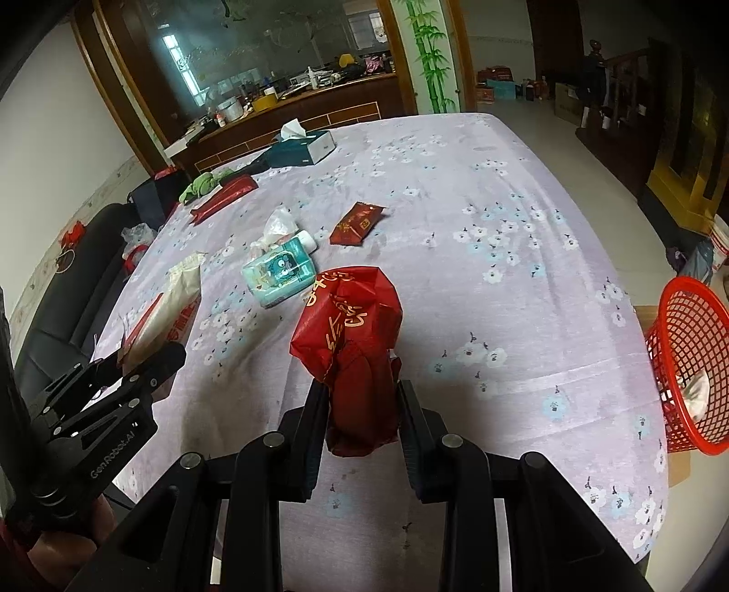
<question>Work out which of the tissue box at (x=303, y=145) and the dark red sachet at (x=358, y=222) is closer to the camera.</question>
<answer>the dark red sachet</answer>
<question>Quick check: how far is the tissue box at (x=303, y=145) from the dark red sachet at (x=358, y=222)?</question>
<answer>about 31.7cm</answer>
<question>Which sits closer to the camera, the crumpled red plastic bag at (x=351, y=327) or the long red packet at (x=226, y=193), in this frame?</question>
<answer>the crumpled red plastic bag</answer>
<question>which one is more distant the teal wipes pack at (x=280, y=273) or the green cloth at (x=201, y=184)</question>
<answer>the green cloth</answer>
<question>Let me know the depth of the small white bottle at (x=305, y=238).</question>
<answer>about 34.0cm</answer>
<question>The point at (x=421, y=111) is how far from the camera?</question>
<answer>about 100.1cm</answer>
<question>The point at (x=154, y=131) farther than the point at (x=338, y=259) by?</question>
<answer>about 62.7cm</answer>
